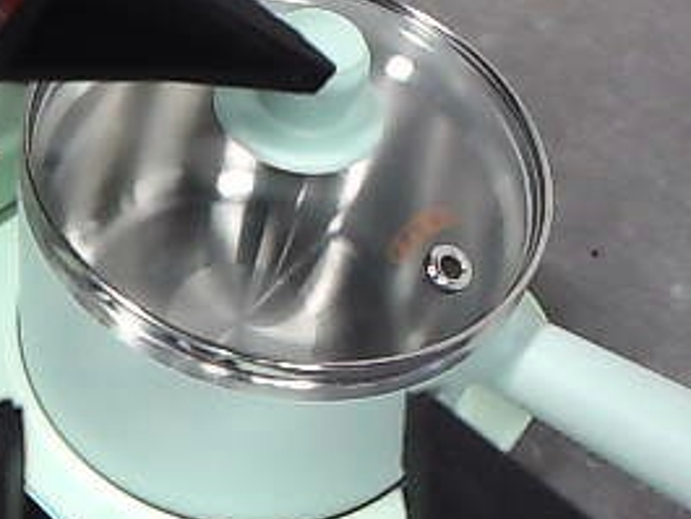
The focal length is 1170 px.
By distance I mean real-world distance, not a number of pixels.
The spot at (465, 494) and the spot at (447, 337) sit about 21.8 centimeters from each other.
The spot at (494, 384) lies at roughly 36.1 centimeters from the camera.
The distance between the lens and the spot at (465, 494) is 10.1 centimeters.
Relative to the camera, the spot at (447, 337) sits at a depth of 31.7 centimeters.
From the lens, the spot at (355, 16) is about 37.5 centimeters away.
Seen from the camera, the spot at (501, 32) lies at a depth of 63.1 centimeters.
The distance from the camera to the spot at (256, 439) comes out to 32.6 centimeters.
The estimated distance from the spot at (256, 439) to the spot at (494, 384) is 7.7 centimeters.
